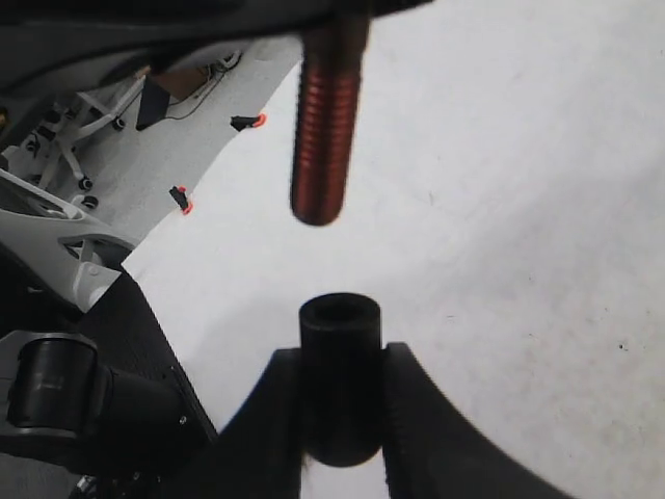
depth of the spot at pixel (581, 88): 0.45 m
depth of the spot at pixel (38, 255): 1.09 m
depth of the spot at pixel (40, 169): 2.87 m
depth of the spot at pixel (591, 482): 0.32 m
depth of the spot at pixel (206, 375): 0.54 m
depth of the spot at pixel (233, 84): 2.24 m
